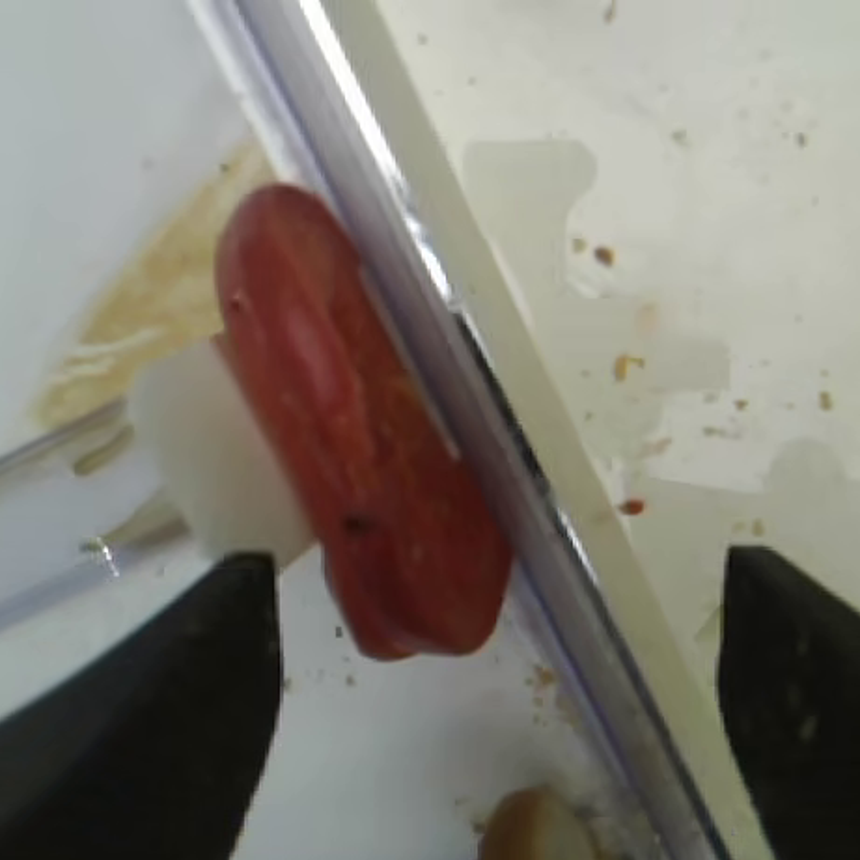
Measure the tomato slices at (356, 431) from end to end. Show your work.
Actual size ~ 8.6 cm
Endpoints: (246, 196), (461, 654)
Size in the image = sqrt((461 - 246)**2 + (654 - 196)**2) = 506 px
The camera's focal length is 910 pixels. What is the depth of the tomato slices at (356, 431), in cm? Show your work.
Distance from the camera = focal length * actual size / size in the image = 910 * 8.6 / 506 = 15.5 cm
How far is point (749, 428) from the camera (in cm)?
19.7
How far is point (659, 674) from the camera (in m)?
0.21
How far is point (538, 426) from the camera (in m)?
0.20
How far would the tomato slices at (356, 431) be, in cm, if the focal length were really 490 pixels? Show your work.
Distance from the camera = focal length * actual size / size in the image = 490 * 8.6 / 506 = 8.3 cm
